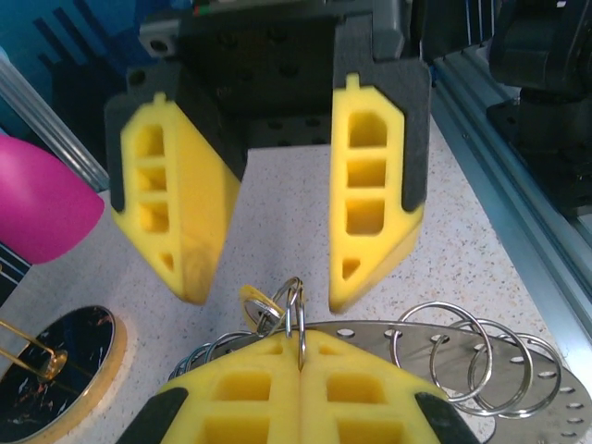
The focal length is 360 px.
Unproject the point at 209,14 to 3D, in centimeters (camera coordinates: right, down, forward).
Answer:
(-2.7, -6.5, 11.2)

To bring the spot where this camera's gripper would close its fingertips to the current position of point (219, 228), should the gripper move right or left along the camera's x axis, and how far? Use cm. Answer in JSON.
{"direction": "left", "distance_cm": 3.0}

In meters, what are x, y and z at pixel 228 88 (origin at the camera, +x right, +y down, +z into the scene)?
(-0.025, -0.049, 0.132)

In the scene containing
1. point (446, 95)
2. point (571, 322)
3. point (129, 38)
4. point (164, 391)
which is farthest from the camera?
point (129, 38)

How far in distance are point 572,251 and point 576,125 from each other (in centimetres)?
12.3

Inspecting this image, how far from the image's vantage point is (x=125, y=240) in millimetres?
567

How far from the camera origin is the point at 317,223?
42.6 centimetres

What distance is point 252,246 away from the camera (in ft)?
1.443

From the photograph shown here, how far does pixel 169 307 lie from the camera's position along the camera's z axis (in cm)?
41.7

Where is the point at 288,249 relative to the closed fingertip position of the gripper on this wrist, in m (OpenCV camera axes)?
(-0.010, -0.002, 0.321)

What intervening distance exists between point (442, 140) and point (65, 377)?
50.4 cm

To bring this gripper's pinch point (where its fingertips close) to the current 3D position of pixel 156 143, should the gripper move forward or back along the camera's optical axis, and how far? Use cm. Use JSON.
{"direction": "forward", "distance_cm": 2.3}

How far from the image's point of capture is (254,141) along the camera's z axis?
0.536ft

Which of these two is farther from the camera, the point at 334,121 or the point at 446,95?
the point at 446,95

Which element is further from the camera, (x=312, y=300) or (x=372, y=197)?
(x=312, y=300)

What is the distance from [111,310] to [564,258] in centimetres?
48.8

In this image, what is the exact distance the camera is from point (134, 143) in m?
0.111

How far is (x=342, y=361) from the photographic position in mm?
75

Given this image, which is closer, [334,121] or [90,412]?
[334,121]

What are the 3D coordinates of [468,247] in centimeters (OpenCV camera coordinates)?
(15.6, 2.3, 32.4)

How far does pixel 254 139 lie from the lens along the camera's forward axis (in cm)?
16.2

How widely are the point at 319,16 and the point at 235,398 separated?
0.100 meters

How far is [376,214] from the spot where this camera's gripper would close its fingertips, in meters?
0.042

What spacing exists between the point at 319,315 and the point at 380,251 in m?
0.251

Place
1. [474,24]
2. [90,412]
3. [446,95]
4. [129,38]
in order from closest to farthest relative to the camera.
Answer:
[90,412]
[446,95]
[474,24]
[129,38]

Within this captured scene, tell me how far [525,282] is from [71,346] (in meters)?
0.460

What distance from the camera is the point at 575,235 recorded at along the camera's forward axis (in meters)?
0.295
